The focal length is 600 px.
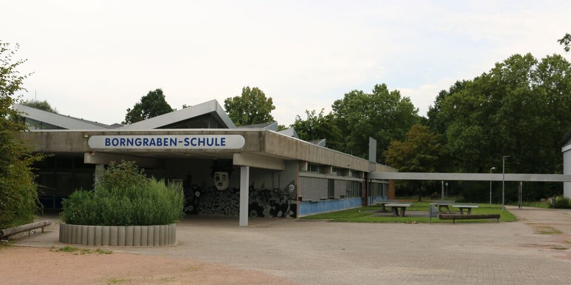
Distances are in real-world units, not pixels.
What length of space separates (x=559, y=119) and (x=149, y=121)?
2013 inches

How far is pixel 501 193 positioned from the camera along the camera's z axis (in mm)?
68188

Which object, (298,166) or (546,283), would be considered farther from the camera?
(298,166)

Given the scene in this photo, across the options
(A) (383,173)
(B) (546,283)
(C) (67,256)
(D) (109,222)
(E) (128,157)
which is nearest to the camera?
(B) (546,283)

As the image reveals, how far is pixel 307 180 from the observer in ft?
104

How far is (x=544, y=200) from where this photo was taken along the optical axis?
2539 inches

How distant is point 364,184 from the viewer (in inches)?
1992

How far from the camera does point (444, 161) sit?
70375 mm

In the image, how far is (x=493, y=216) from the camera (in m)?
28.2

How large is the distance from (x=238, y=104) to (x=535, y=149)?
3248 cm

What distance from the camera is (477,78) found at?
6794cm

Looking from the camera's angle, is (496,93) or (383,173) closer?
(383,173)

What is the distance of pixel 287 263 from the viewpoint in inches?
504

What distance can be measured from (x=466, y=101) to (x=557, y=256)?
177 ft

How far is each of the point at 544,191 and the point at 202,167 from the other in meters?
49.1

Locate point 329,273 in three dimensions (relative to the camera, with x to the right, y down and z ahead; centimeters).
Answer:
(84, 252, 1151)

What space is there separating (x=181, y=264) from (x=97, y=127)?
76.3 feet

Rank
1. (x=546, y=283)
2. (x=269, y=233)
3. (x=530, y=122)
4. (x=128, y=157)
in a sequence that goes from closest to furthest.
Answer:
(x=546, y=283) < (x=269, y=233) < (x=128, y=157) < (x=530, y=122)

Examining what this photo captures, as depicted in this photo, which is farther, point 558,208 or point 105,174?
point 558,208

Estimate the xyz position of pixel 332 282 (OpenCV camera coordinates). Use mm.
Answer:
(816, 2429, 10328)

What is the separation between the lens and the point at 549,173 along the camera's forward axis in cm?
6606

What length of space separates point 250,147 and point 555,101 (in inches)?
2031

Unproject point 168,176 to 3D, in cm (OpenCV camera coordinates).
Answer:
(-623, 181, 3170)
